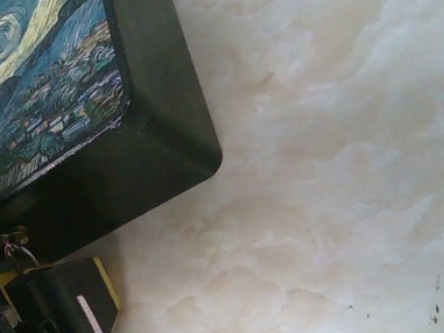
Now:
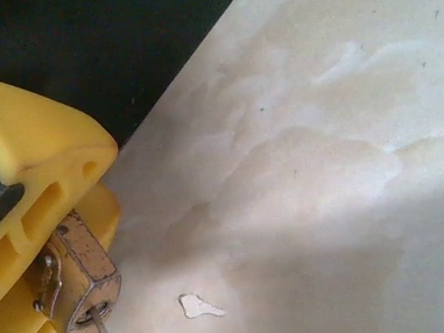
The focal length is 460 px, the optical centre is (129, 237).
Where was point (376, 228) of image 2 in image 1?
[276, 326]
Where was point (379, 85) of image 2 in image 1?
[281, 256]
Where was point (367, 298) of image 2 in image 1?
out of view
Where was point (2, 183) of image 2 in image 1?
moved
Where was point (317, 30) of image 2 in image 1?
[255, 217]
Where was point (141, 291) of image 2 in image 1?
out of view
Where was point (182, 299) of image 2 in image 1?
out of view
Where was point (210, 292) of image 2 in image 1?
out of view
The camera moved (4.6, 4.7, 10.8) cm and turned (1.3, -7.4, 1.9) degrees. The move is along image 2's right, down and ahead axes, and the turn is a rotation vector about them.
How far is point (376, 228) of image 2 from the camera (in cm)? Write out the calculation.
In image 1: (276, 326)
Lens distortion: small
Without the rotation = (276, 326) rotated by (-1.3, 7.4, -1.9) degrees = (349, 336)
Disparity in y = 336 - 228 = 108 px
Pixels from centre = 336 - 237 = 99 px
Depth = (focal length * move down - pixels from centre * move ahead) / disparity = (460 * 4.7 - 99 * 10.8) / 108 = (2162 - 1069.2) / 108 = 1092.8 / 108 = 10.1 cm
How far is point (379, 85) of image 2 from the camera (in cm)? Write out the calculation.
In image 1: (281, 256)
Lens distortion: small
Without the rotation = (281, 256) rotated by (-1.3, 7.4, -1.9) degrees = (351, 261)
Disparity in y = 261 - 85 = 176 px
Pixels from centre = 261 - 237 = 24 px
Depth = (focal length * move down - pixels from centre * move ahead) / disparity = (460 * 4.7 - 24 * 10.8) / 176 = (2162 - 259.2) / 176 = 1902.8 / 176 = 10.8 cm
